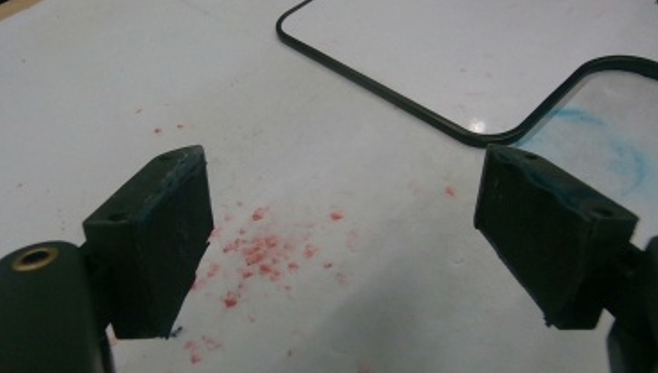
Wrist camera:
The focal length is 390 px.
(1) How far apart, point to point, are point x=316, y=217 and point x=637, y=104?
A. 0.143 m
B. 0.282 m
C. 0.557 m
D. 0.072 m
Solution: A.
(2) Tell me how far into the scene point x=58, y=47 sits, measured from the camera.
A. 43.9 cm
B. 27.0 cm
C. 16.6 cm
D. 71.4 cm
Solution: B.
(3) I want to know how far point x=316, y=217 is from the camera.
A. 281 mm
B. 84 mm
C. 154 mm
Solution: C.
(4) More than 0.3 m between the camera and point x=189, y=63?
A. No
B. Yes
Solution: A.
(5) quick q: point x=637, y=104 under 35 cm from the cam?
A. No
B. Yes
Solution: B.
